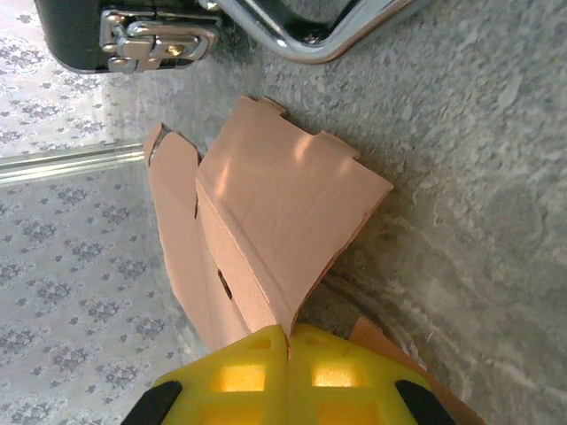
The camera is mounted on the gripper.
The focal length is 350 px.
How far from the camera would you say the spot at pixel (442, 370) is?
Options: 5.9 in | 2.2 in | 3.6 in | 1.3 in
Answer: 3.6 in
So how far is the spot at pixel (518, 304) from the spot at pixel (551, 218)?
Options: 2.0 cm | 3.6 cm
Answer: 2.0 cm
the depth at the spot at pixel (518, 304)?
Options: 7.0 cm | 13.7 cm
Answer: 7.0 cm
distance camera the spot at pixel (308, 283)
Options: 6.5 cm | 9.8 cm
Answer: 9.8 cm
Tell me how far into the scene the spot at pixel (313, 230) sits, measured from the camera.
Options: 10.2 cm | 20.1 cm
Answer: 10.2 cm
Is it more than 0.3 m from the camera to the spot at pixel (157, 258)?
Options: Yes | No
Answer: Yes
